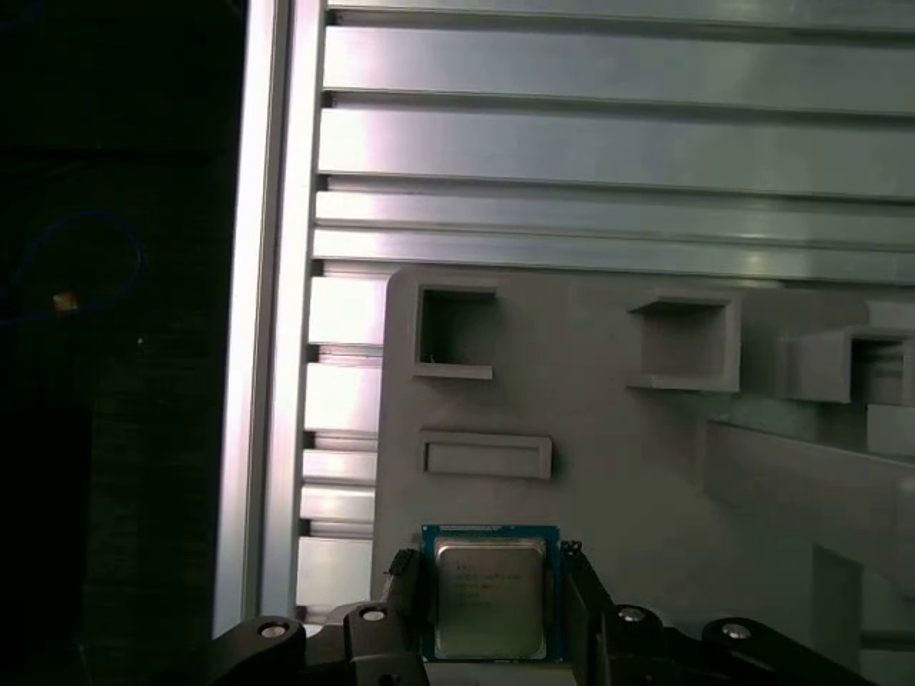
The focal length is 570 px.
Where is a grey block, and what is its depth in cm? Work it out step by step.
Position in the image: (446, 453)
Endpoints: (421, 451), (551, 458)
Apparent size = sqrt((551 - 421)^2 + (458 - 451)^2) = 130 px
Physical size: about 5.5 cm
Distance from the camera = focal length * physical size / apparent size = 570 * 5.5 / 130 = 24.1 cm
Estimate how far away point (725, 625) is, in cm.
11.0
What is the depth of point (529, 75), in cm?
26.4
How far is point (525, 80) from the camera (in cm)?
26.4
